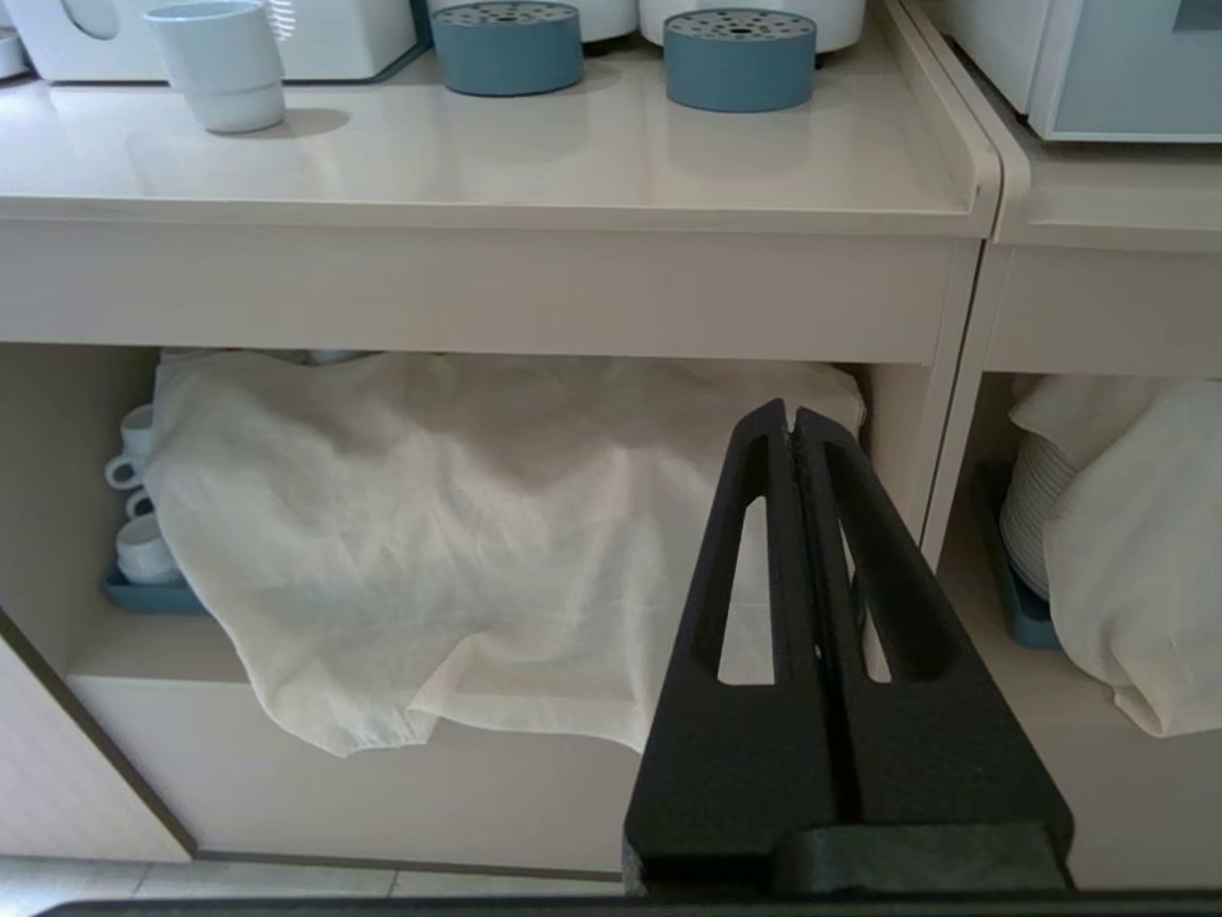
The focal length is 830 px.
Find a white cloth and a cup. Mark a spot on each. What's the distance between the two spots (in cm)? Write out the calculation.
White cloth: pixel (432, 511), depth: about 77.5 cm
Cup: pixel (217, 42), depth: about 54.9 cm
Gap across the image: about 33.3 cm
Depth gap = 77.5 - 54.9 = 22.6 cm
Distance = sqrt(gap across the image^2 + depth gap^2) = sqrt(33.3^2 + 22.6^2) = 40.2 cm
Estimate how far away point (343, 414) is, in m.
0.823
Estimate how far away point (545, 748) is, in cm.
84.9
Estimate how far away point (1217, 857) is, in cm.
92.5
